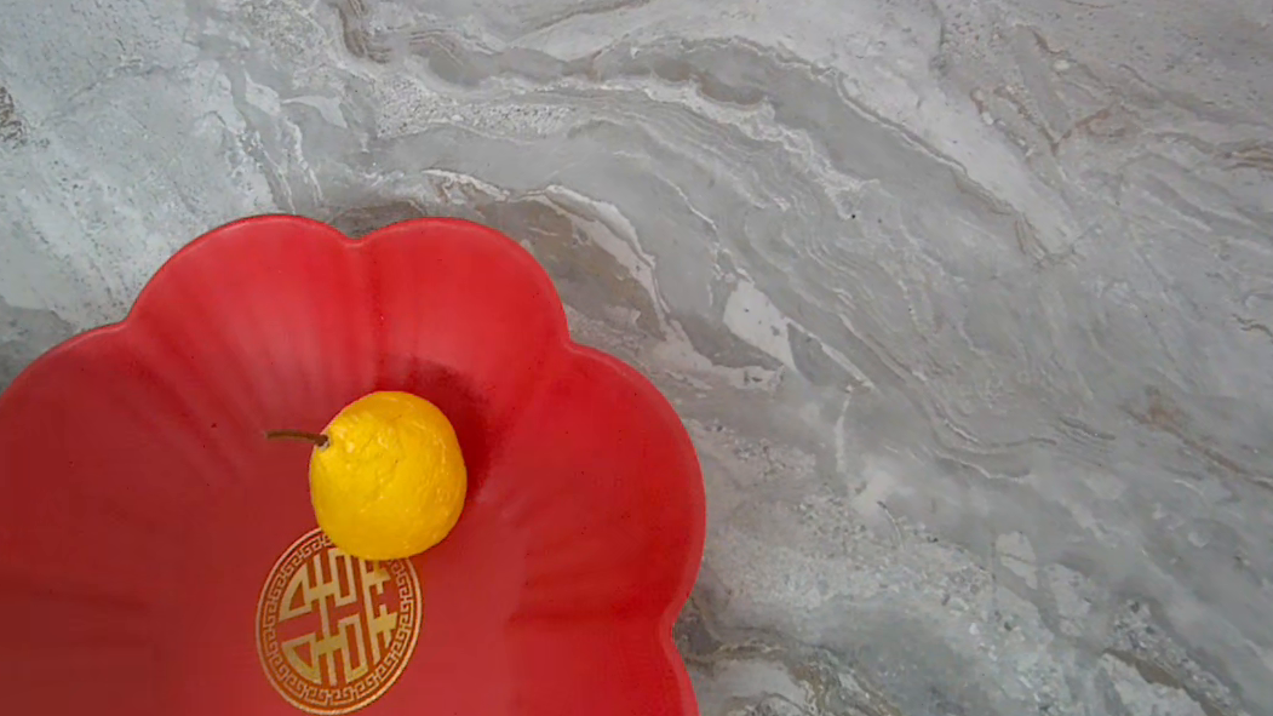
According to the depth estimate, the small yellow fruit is 25.4 cm from the camera.
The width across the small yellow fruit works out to 4.9 cm.
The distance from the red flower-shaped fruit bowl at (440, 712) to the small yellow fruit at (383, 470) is 8.0 cm.
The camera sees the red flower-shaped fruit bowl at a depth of 26.7 cm.
